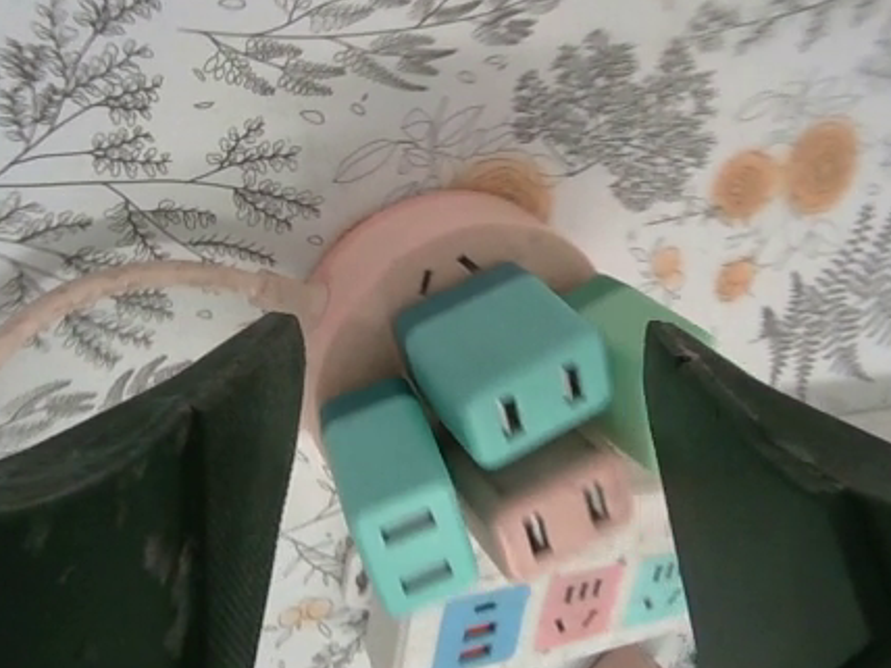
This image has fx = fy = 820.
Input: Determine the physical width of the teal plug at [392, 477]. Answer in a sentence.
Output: The teal plug at [392, 477] is roughly 2.5 centimeters across.
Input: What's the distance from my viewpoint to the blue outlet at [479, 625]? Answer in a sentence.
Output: The camera is separated from the blue outlet at [479, 625] by 28.4 centimeters.
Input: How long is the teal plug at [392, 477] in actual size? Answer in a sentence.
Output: Lengthwise, the teal plug at [392, 477] comes in at around 5.5 centimeters.
